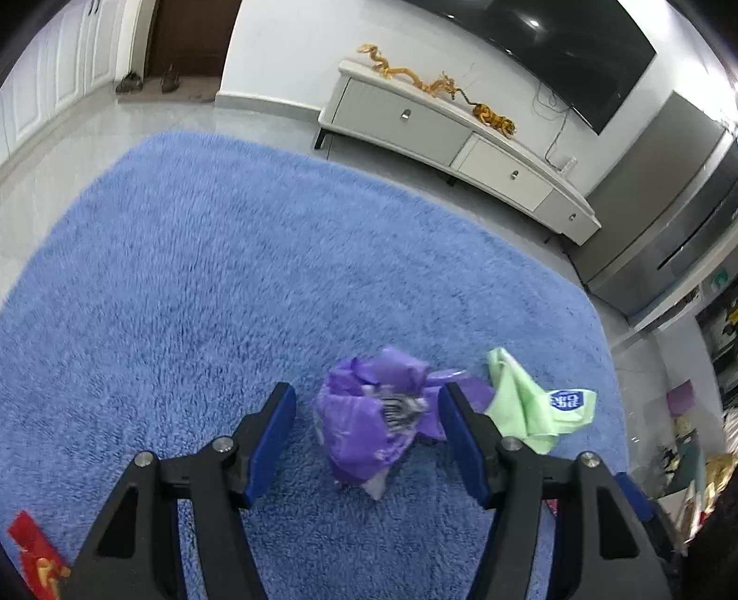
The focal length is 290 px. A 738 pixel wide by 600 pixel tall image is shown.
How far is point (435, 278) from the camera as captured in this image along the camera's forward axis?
0.199m

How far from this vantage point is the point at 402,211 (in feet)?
0.751

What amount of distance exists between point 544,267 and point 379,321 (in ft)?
0.787

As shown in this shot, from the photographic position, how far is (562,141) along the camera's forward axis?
1265mm

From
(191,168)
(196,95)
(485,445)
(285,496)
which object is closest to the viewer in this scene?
(485,445)

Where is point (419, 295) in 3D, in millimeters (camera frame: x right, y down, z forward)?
(33, -3, 183)

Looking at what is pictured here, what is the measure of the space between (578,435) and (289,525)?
0.735ft

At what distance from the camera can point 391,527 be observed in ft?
0.327

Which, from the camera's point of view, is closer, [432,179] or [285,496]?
[285,496]

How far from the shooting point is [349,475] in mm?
91

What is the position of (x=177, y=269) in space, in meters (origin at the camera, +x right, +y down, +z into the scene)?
(-0.104, -0.018, 0.131)

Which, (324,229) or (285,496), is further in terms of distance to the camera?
(324,229)

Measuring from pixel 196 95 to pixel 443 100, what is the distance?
140.5cm

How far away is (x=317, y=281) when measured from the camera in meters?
0.160

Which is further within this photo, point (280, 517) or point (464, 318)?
point (464, 318)

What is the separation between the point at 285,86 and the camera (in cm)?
109.9

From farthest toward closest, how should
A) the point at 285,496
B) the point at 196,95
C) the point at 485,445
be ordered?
1. the point at 196,95
2. the point at 285,496
3. the point at 485,445

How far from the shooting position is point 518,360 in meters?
0.188

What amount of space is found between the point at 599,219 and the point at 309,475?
221.3 cm

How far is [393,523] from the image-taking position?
0.101 metres

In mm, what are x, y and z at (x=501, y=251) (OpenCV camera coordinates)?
(129, -48, 258)

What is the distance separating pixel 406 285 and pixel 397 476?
0.377 ft

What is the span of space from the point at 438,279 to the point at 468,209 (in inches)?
52.62
